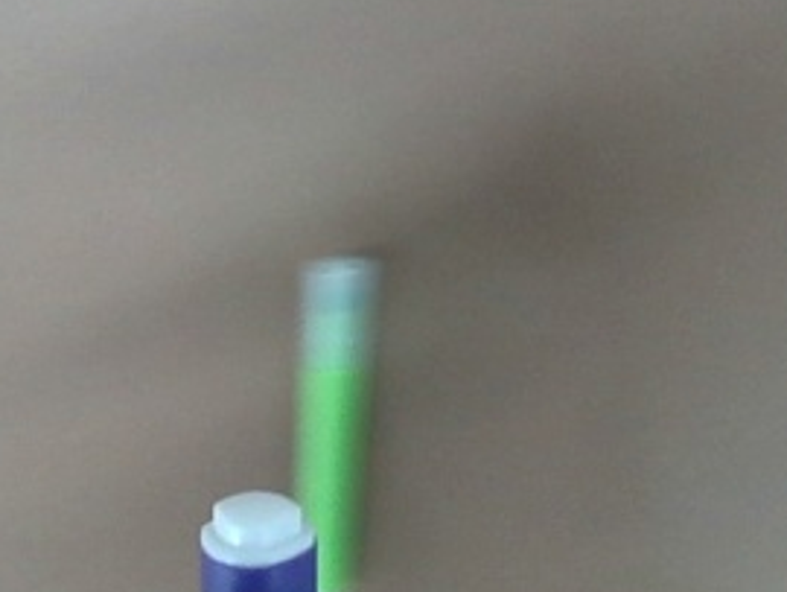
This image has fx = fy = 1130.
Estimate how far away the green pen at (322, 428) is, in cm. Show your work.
Physical span ≈ 2.5 cm
Edge pixels: (294, 427), (367, 431)
Apparent span = √((367 - 294)² + (431 - 427)²) = 73 px
Depth = focal length · physical span / apparent span = 1130 · 2.5 / 73 = 38.7 cm
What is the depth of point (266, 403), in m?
0.394
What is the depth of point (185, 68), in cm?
35.1
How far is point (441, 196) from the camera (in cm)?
36.3
